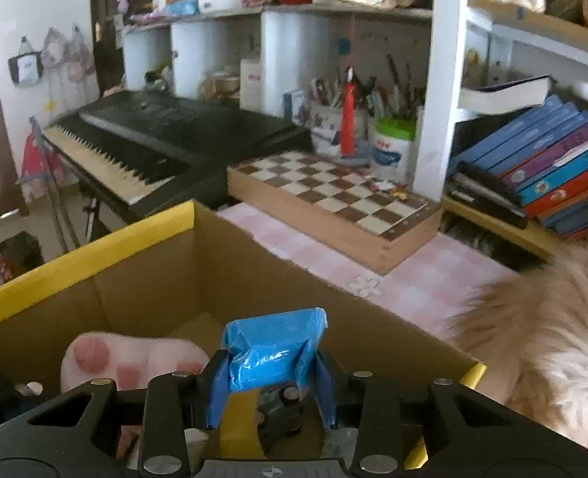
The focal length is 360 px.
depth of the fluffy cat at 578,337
The range from the camera to the fluffy cat at 578,337 is 22.6cm.
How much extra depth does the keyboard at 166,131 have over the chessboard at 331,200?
Depth-wise, the keyboard at 166,131 exceeds the chessboard at 331,200 by 28.7cm.
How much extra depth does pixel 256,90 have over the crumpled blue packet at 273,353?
The distance from the camera to pixel 256,90 exceeds that to the crumpled blue packet at 273,353 by 67.5cm.
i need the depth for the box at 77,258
Measured from the camera, the box at 77,258 is 21.8cm away.
